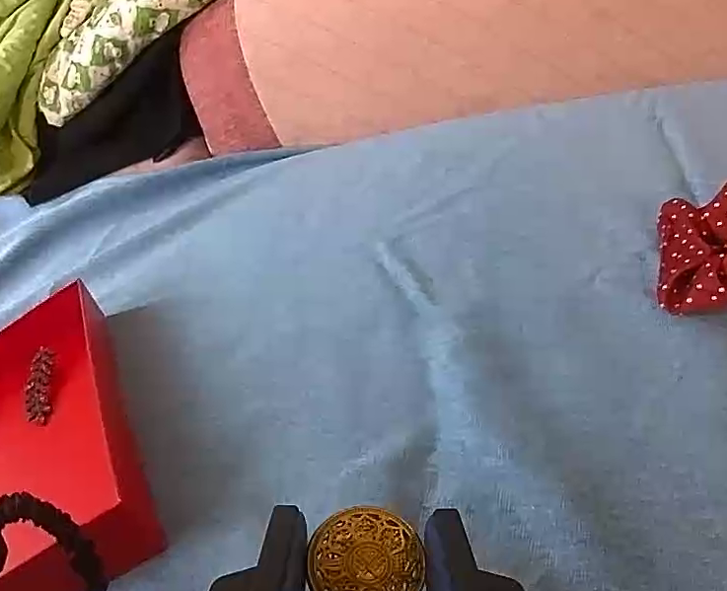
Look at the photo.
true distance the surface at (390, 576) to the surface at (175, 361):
0.27 meters
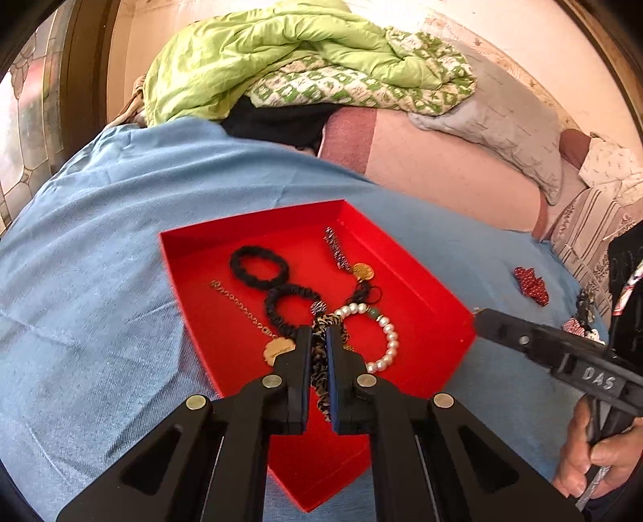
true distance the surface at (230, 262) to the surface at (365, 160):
0.42 meters
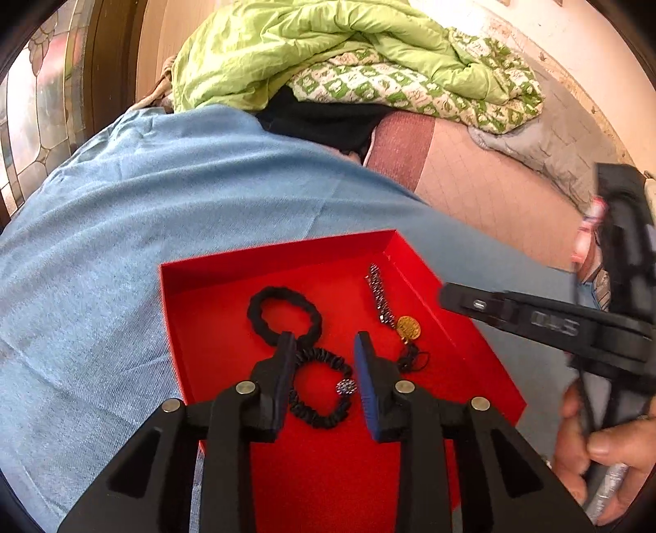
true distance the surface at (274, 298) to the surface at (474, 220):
0.48 meters
